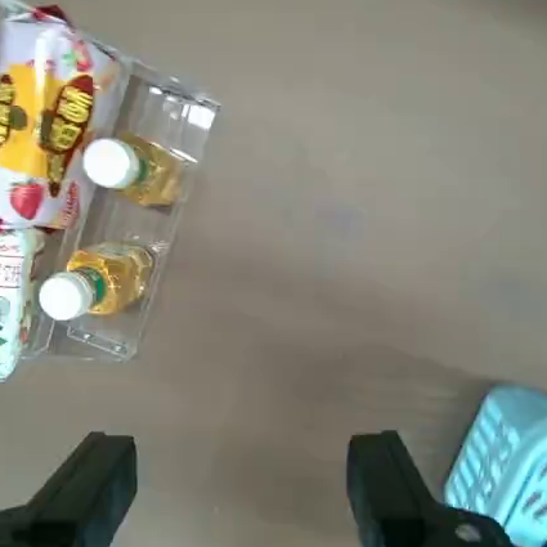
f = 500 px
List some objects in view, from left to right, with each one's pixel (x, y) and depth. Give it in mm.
- white-capped amber bottle: [107, 278]; 475 mm
- white-capped amber bottle: [148, 174]; 454 mm

